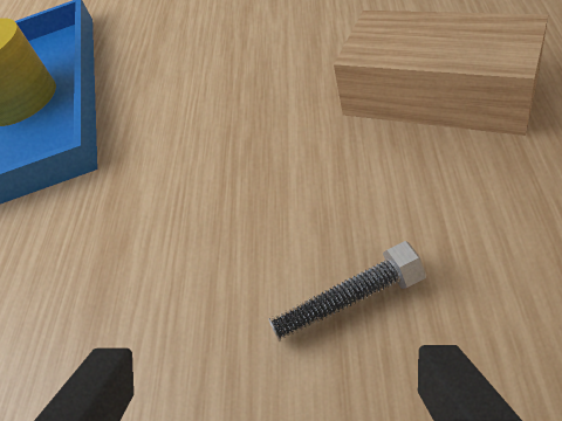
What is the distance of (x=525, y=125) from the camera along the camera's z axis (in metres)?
0.240

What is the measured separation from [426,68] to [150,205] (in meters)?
0.147

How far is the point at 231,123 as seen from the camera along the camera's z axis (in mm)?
296

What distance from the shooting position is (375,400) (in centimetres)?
18.6

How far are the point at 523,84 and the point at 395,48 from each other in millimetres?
60

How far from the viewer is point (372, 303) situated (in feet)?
0.686

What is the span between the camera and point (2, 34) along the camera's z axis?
0.320m

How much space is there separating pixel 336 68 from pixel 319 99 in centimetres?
3.7

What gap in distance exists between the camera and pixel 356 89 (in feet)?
0.859

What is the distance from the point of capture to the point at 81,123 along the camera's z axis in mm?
296

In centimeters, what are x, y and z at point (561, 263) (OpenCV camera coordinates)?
(10.4, 2.0, 20.2)

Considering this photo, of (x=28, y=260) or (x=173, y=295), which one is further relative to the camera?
(x=28, y=260)

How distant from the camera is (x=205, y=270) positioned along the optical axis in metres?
0.237

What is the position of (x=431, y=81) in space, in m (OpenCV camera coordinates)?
(0.067, -0.058, 0.241)

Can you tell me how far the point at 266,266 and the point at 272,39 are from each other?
0.561ft

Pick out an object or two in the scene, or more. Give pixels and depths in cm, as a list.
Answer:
- block [443,68]: 23.6 cm
- bolt [355,289]: 20.3 cm
